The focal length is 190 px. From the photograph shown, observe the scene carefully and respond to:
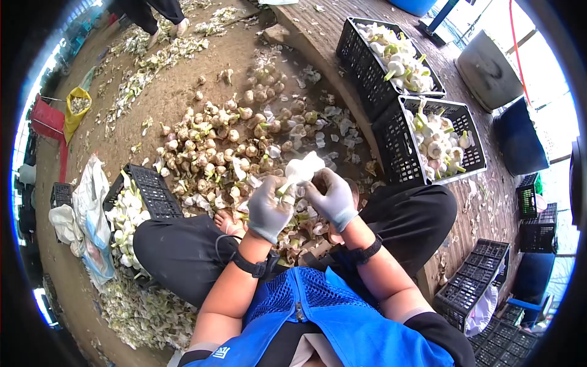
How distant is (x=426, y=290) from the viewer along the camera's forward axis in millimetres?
643

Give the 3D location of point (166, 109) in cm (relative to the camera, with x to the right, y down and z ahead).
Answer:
(-69.3, -39.5, 74.7)

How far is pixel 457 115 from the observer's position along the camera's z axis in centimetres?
58.3

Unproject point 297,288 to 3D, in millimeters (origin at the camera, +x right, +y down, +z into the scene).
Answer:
(-2, 182, 293)

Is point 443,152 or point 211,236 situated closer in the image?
point 211,236

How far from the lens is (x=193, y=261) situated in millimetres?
328

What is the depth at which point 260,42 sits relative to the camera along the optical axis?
0.850 meters

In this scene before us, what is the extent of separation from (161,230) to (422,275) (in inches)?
38.66

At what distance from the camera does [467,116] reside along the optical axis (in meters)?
0.534

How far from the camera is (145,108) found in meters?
0.725

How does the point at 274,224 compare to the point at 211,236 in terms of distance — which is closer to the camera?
the point at 274,224

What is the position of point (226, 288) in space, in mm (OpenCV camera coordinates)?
(-136, 195, 296)

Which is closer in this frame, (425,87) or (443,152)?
(425,87)

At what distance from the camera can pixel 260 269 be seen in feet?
1.100

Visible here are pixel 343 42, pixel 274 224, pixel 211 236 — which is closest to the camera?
pixel 274 224

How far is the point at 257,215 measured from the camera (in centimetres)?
33.3

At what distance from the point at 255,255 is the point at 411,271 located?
353 mm

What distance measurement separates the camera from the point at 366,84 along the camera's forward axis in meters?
0.646

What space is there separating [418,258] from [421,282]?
552mm

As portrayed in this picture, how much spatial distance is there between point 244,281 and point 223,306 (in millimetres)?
67

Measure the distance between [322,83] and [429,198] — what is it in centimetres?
74.2

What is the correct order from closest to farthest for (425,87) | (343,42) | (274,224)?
(274,224), (425,87), (343,42)

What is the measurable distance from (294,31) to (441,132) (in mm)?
896
